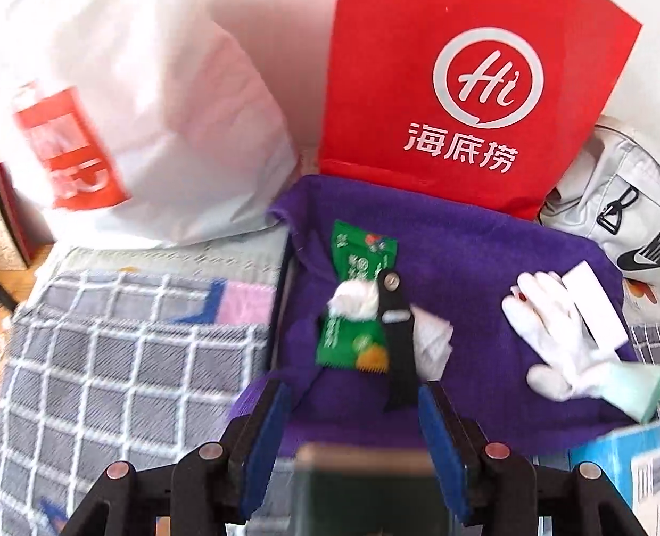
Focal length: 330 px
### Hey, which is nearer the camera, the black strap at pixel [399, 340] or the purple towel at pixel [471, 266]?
The closer one is the black strap.

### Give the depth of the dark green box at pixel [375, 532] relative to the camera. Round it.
Somewhere near 4 inches.

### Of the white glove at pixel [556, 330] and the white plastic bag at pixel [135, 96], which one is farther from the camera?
That's the white glove.

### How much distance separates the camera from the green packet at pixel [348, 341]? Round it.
I'd say 8 inches.

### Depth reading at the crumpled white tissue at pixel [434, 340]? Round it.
The depth is 8 inches.

